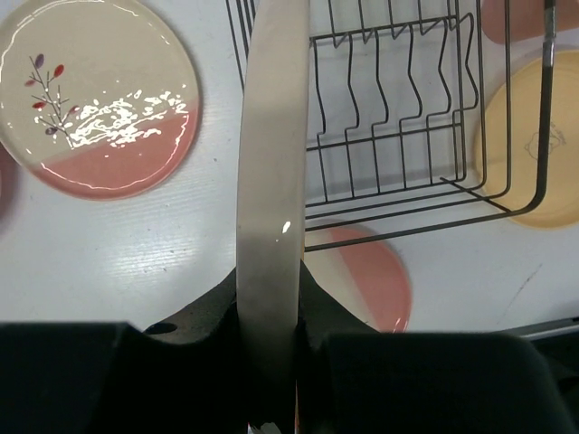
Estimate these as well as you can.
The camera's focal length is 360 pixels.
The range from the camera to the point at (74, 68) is 358 millimetres.
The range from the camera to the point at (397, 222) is 429 millimetres.
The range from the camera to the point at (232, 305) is 91 millimetres.
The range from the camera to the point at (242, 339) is 86 millimetres.
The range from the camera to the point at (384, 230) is 429 millimetres.
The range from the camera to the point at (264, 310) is 85 millimetres.
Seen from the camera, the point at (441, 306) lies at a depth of 459 millimetres.
